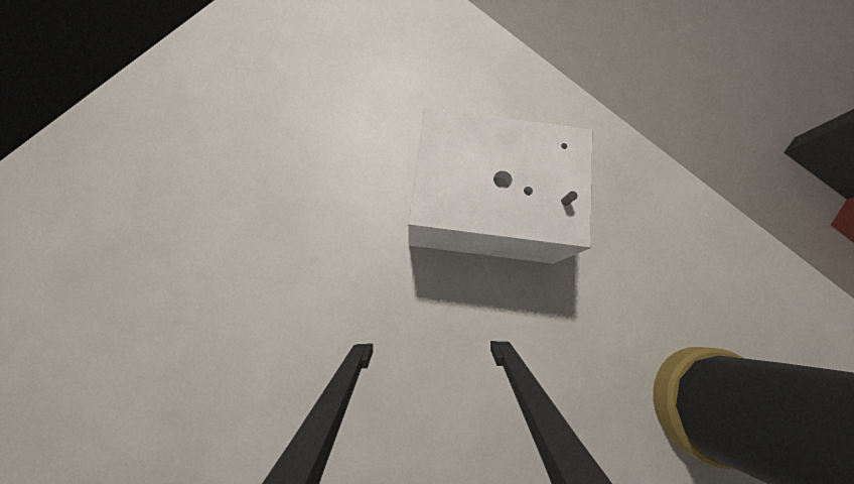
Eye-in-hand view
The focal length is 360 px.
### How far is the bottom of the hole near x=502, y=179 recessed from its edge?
12mm

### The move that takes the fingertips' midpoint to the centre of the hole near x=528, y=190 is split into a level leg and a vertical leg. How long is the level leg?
129mm

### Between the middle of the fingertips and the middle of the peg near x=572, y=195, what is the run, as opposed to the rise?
142mm

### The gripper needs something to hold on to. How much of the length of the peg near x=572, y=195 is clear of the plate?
12mm

